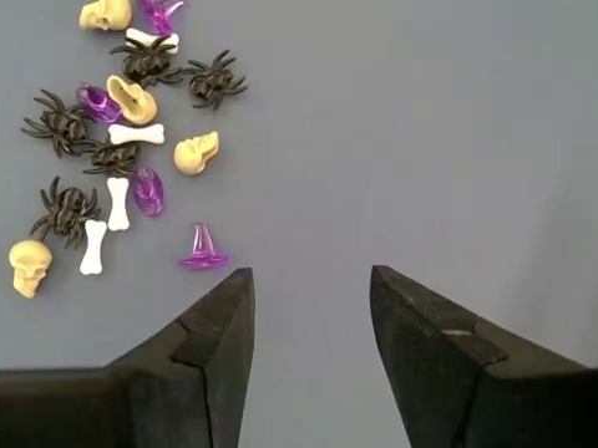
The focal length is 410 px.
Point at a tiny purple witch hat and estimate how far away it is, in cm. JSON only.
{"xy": [204, 260], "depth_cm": 19.1}
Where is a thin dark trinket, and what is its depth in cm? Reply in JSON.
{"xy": [71, 209], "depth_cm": 18.7}
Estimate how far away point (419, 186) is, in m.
0.212
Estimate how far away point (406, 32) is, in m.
0.219
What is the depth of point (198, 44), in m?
0.203
